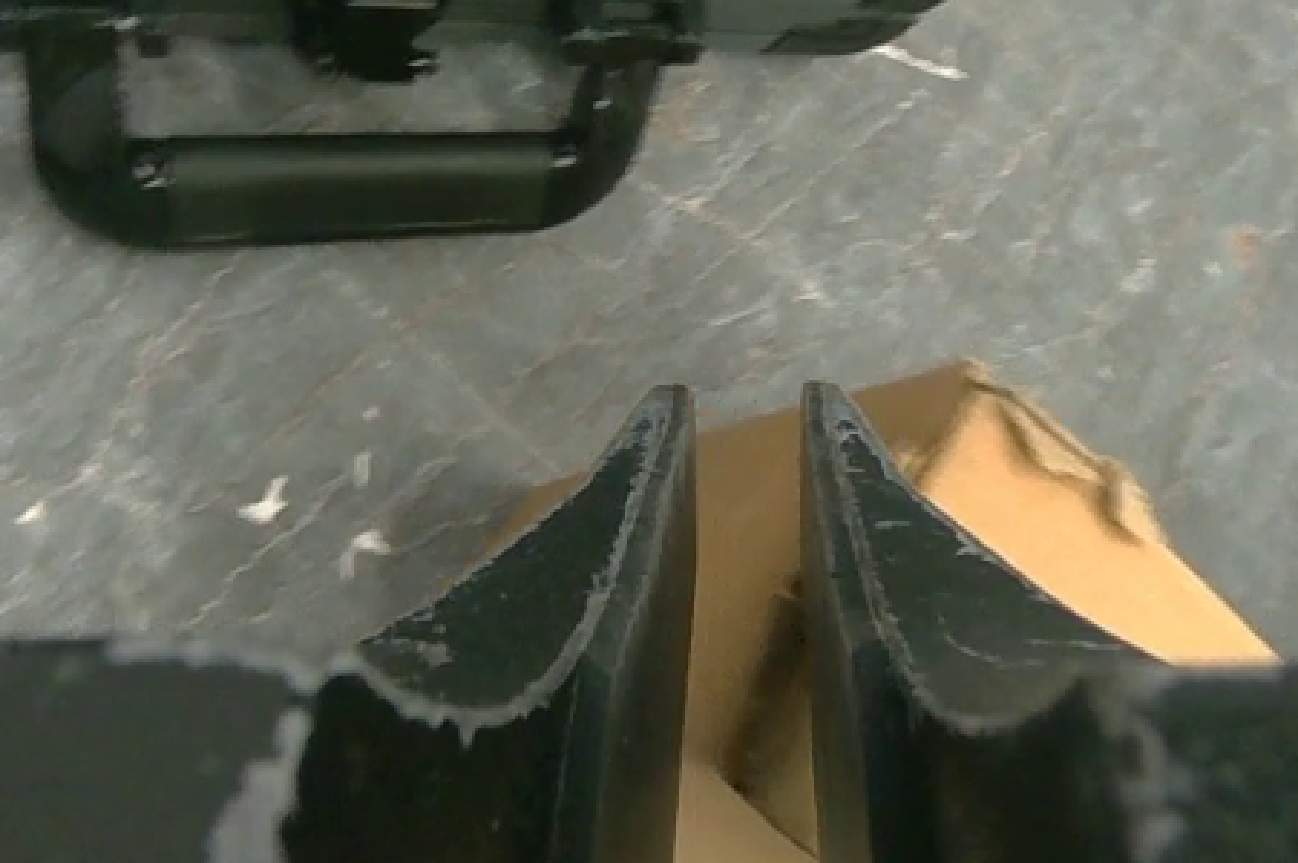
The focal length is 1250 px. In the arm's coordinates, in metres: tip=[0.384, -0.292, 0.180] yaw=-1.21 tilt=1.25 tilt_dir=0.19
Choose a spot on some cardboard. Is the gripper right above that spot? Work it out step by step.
Cardboard: pixel (997, 464)
Going straight down, the gripper lands at: (418, 550)
Error right in the picture ≈ 0.031 m
Error up in the picture ≈ -0.005 m, after correcting for the viewing angle (in raw pixels, the point is above the landing spot)
Picture right, in the arm's axes = (cos(yaw), sin(yaw)) = (cos(-1.21), sin(-1.21)) = (0.353, -0.936)
Picture up, in the arm's axes = (-sin(yaw), cos(yaw)) = (0.936, 0.353)
Move = error right * picture right + error up * picture up = 0.031 * (0.353, -0.936) + (-0.005) * (0.936, 0.353) = (0.006, -0.031) m
New position = tip + move = (0.384, -0.292) + (0.006, -0.031) = (0.390, -0.323) m
Distance to move = sqrt(0.006^2 + (-0.031)^2) = 0.032 m
Lined up (within 0.02 m)? 0.032 >= 0.02, so no
